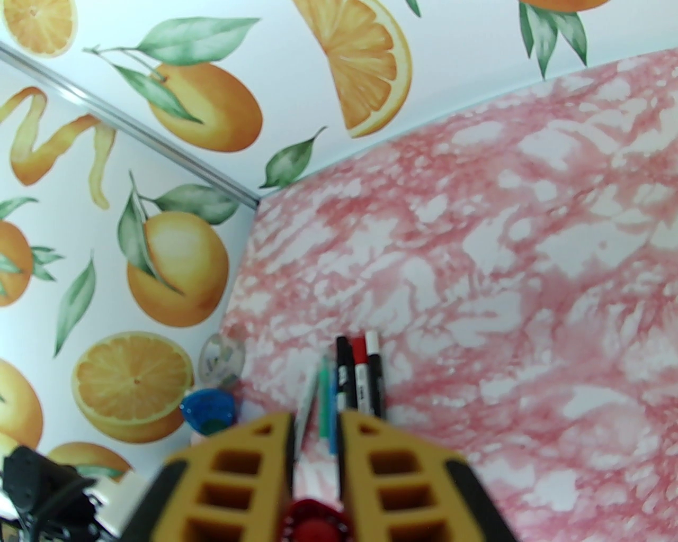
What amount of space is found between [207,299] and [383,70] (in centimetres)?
64.0

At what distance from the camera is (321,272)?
1.877 ft

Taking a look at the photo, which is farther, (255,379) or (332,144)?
(332,144)

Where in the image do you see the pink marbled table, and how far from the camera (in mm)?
(529, 264), 316 mm

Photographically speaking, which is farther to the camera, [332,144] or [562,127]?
[332,144]

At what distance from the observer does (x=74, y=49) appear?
0.509m

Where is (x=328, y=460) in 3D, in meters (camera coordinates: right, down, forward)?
(0.013, 0.260, 0.393)

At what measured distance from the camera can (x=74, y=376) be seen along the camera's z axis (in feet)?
1.913

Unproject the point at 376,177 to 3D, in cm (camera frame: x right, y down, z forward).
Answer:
(9.7, -13.1, 57.5)

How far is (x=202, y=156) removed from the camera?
81.8cm

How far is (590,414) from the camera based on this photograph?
0.203 m

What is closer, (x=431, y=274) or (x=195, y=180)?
(x=431, y=274)

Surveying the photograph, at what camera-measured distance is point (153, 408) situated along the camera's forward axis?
2.271 feet

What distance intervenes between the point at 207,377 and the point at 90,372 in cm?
28.6

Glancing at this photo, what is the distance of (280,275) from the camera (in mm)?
659

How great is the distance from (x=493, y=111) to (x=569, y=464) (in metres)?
0.458

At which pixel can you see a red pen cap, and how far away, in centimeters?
[359, 349], 42.7 centimeters

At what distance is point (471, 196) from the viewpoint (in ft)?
1.353

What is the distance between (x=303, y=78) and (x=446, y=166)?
0.917 ft
